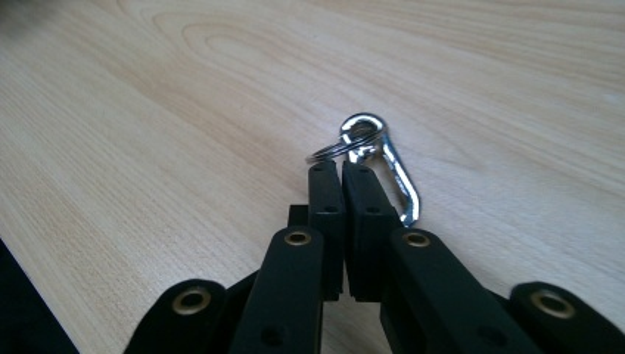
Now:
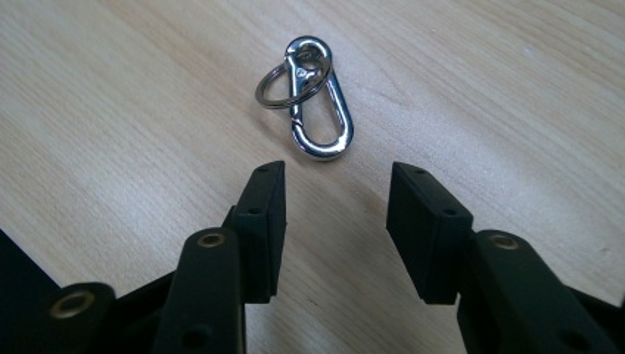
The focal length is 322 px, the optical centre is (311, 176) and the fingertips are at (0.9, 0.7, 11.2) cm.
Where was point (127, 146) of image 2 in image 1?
[188, 237]
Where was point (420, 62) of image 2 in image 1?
[484, 124]
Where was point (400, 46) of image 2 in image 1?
[457, 111]
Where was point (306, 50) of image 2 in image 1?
[361, 127]
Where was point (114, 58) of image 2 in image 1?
[180, 155]
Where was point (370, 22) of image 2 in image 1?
[421, 94]
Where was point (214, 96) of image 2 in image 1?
[271, 181]
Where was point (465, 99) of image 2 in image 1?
[546, 155]
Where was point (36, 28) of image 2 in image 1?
[119, 139]
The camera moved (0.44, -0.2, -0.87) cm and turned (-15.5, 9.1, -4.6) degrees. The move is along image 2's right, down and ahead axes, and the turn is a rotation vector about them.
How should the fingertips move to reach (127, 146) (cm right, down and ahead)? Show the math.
In image 1: (188, 237)
Lens distortion: small
Without the rotation = (188, 237) rotated by (15.5, -9.1, 4.6) degrees = (125, 137)
Parallax in y = 137 - 146 = -9 px, too small to triangulate
Depth by eye ≈ 12.4 cm
Right of the camera = (x - centre x) · depth / focal length = (127 - 311) · 12.4 / 322 = -7.1 cm
Down from the camera = (y - centre y) · depth / focal length = (146 - 176) · 12.4 / 322 = -1.2 cm
Offset = (right, down, depth) - fingertips = (-7.1, -1.2, 12.4) - (0.9, 0.7, 11.2) = (-8.0, -1.9, 1.2) cm
Would the fingertips close on that exact spot? no
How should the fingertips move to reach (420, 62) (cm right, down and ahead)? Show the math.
In image 1: (484, 124)
Lens distortion: small
Without the rotation = (484, 124) rotated by (15.5, -9.1, 4.6) degrees = (440, 48)
Parallax in x = 440 - 420 = 20 px
Pixels from centre = 440 - 311 = 129 px
Depth = (focal length · move right - pixels from centre · move ahead) / parallax = (322 · 0.44 - 129 · (-0.87)) / 20 = (141.68 - (-112.23)) / 20 = 253.91 / 20 = 12.7 cm
Right of the camera = (x - centre x) · depth / focal length = (420 - 311) · 12.7 / 322 = 4.3 cm
Down from the camera = (y - centre y) · depth / focal length = (62 - 176) · 12.7 / 322 = -4.5 cm
Offset = (right, down, depth) - fingertips = (4.3, -4.5, 12.7) - (0.9, 0.7, 11.2) = (3.4, -5.2, 1.5) cm
Would the fingertips close on that exact spot? no
